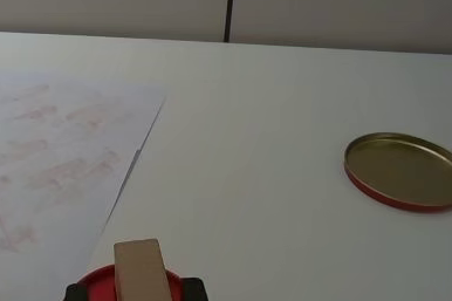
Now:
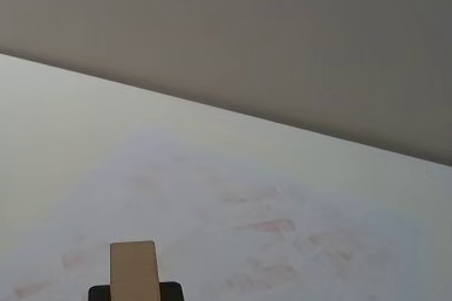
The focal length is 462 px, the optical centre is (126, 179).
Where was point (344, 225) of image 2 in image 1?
[99, 101]
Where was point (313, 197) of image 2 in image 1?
[77, 85]
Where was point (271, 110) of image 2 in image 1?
[60, 27]
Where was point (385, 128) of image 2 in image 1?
[154, 20]
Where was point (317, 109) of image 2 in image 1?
[96, 16]
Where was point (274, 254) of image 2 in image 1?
[32, 134]
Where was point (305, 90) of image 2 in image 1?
[80, 1]
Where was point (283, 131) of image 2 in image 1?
[66, 41]
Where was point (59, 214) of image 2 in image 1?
out of view
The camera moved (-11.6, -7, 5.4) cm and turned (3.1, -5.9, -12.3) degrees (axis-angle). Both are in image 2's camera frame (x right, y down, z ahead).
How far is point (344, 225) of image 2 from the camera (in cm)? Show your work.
In image 1: (99, 101)
Lens distortion: small
Without the rotation = (99, 101) rotated by (-3.1, 5.9, 12.3) degrees = (161, 127)
Shift in x = 161 - 344 = -183 px
Pixels from centre = 161 - 126 = 35 px
Depth = (focal length * move right - pixels from centre * move ahead) / shift = (462 * (-11.6) - 35 * 5.4) / (-183) = (-5359.2 - 189) / (-183) = -5548.2 / (-183) = 30.3 cm
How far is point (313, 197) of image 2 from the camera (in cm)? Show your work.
In image 1: (77, 85)
Lens distortion: small
Without the rotation = (77, 85) rotated by (-3.1, 5.9, 12.3) degrees = (143, 108)
Shift in x = 143 - 313 = -170 px
Pixels from centre = 143 - 126 = 17 px
Depth = (focal length * move right - pixels from centre * move ahead) / shift = (462 * (-11.6) - 17 * 5.4) / (-170) = (-5359.2 - 91.8) / (-170) = -5451 / (-170) = 32.1 cm
